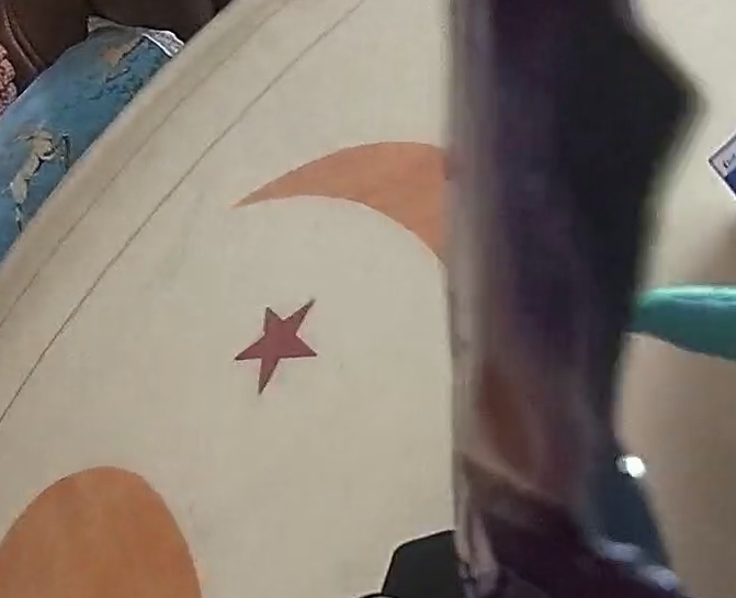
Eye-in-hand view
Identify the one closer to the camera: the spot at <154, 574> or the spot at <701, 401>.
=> spot at <701, 401>
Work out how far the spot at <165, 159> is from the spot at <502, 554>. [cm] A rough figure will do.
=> 39
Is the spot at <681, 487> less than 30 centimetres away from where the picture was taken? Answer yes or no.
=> Yes
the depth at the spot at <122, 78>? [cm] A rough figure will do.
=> 84
